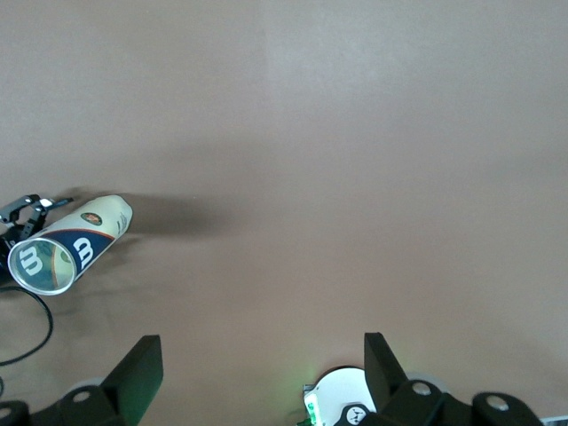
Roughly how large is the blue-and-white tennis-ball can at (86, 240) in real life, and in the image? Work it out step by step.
Real size ≈ 19.9 cm
Opposite edges: (16, 281), (131, 214)
Apparent size = √((131 - 16)² + (281 - 214)²) = 133 px
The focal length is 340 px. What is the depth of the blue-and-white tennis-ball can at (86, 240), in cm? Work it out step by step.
Depth = focal length × real size / apparent size = 340 × 19.9 / 133 = 50.9 cm
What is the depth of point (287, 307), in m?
0.686
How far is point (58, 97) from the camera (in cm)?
53.8
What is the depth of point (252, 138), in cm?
57.6
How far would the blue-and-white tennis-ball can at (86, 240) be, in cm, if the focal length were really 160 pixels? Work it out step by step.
Depth = focal length × real size / apparent size = 160 × 19.9 / 133 = 23.9 cm
